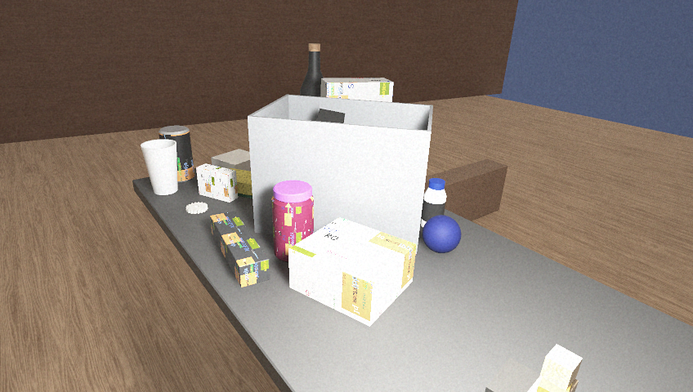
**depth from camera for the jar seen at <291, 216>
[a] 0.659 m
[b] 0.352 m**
a

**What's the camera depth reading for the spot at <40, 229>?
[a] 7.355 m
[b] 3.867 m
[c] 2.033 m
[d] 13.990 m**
c

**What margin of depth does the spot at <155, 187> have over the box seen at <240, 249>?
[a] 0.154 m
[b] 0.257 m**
b

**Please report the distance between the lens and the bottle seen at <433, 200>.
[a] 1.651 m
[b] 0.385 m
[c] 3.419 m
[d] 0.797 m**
d

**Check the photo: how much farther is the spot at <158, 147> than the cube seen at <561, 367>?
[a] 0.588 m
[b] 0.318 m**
a

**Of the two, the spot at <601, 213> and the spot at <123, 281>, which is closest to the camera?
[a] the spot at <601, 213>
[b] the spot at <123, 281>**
b

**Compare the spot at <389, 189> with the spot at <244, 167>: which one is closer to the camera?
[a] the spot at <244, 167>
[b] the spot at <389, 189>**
b

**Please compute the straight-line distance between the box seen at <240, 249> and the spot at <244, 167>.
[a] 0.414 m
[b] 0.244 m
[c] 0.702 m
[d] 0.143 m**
a

